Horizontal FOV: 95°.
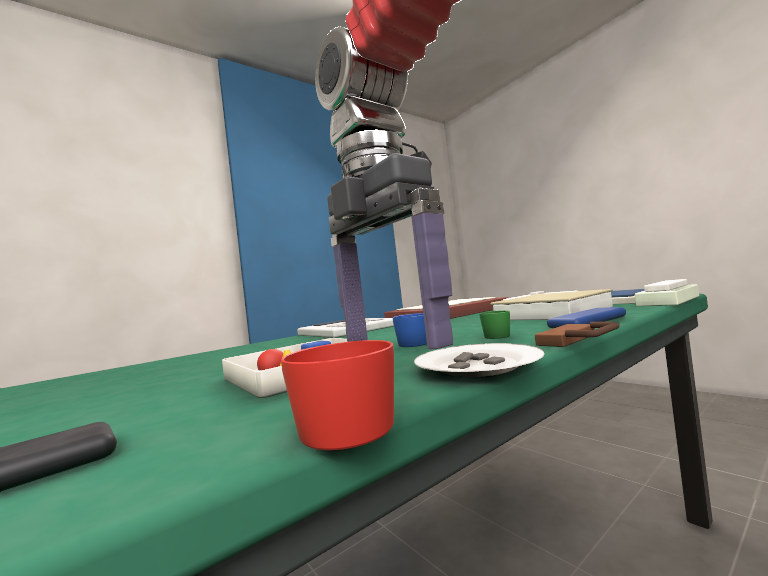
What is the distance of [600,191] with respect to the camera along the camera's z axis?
2.724 meters

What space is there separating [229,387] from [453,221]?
3550 mm

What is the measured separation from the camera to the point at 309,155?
2.804 meters

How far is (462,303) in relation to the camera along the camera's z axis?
1437mm

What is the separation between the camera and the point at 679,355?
118.1 cm

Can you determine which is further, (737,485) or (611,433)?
(611,433)

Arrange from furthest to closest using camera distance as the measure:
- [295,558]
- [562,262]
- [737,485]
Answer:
[562,262], [737,485], [295,558]

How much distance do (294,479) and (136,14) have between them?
2.848m

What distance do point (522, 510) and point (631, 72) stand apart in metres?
2.934

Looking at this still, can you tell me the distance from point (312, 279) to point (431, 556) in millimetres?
1965

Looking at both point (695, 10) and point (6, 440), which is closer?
point (6, 440)

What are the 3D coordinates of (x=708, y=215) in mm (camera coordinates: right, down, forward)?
(2082, -465, 2243)

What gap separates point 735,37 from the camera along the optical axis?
2.082 meters

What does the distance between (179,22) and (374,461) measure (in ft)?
9.293

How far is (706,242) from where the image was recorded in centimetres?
226.2

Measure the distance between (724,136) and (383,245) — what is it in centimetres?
240.3

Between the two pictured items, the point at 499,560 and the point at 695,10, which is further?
the point at 695,10

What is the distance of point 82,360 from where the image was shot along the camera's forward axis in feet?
6.340

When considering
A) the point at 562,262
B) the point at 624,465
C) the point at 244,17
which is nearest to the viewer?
the point at 624,465

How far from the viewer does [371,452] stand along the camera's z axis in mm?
343

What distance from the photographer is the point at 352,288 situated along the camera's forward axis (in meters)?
0.421

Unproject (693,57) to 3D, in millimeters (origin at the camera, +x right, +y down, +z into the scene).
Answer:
(1979, -1474, 2236)

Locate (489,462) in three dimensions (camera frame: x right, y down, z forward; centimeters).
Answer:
(53.0, 87.6, 175.6)
